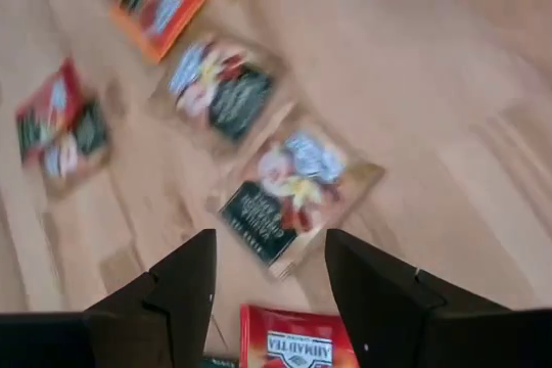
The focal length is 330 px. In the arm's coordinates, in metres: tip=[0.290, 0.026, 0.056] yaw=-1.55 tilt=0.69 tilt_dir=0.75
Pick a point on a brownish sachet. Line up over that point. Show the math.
Brownish sachet: pixel (295, 199)
Going straight down, the gripper lands at: (330, 238)
Error right in the image ~ -0.017 m
Error up in the image ~ 0.020 m
Image right, in the arm's axes = (cos(yaw), sin(yaw)) = (cos(-1.55), sin(-1.55)) = (0.021, -1.000)
Image up, in the arm's axes = (-sin(yaw), cos(yaw)) = (1.000, 0.021)
Move = error right * image right + error up * image up = -0.017 * (0.021, -1.000) + 0.020 * (1.000, 0.021) = (0.020, 0.017) m
New position = tip + move = (0.290, 0.026) + (0.020, 0.017) = (0.310, 0.043) m
Length of the move = sqrt(0.020**2 + 0.017**2) = 0.026 m
Lined up before moving (within 0.02 m)? 0.026 >= 0.02, so no
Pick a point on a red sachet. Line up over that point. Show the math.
Red sachet: pixel (292, 346)
Going straight down, the gripper lands at: (330, 238)
Error right in the image ~ -0.019 m
Error up in the image ~ -0.053 m
Image right, in the arm's axes = (cos(yaw), sin(yaw)) = (cos(-1.55), sin(-1.55)) = (0.021, -1.000)
Image up, in the arm's axes = (-sin(yaw), cos(yaw)) = (1.000, 0.021)
Move = error right * image right + error up * image up = -0.019 * (0.021, -1.000) + (-0.053) * (1.000, 0.021) = (-0.053, 0.018) m
New position = tip + move = (0.290, 0.026) + (-0.053, 0.018) = (0.237, 0.044) m
Length of the move = sqrt((-0.053)**2 + 0.018**2) = 0.056 m
Lined up before moving (within 0.02 m)? 0.056 >= 0.02, so no
